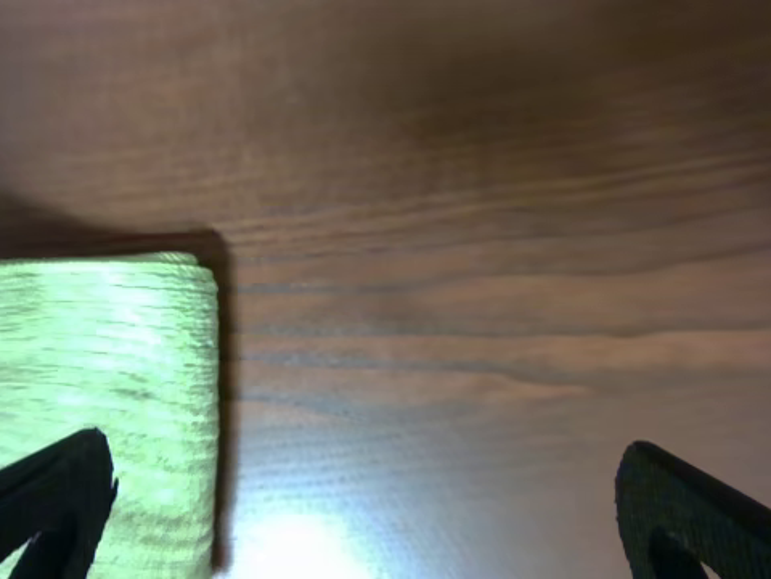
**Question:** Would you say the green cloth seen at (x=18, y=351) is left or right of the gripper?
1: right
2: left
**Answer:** 2: left

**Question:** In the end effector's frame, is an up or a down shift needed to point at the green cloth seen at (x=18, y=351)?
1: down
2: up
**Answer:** 1: down

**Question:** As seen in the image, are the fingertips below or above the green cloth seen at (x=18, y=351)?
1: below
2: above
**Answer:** 1: below

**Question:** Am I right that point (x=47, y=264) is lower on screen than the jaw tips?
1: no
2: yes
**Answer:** 1: no

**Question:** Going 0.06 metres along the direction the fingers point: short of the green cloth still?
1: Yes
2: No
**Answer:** 1: Yes

